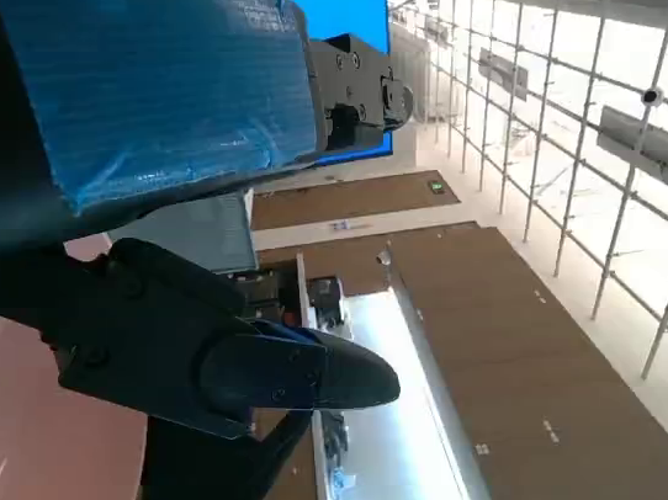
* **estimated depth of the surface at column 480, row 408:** 2.43 metres.
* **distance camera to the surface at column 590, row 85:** 3.31 metres.
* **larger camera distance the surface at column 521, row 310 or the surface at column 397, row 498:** The surface at column 521, row 310.
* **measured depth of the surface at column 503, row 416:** 2.39 metres.
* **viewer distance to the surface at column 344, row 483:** 2.39 metres.
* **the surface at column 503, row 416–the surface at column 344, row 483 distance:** 0.87 metres.
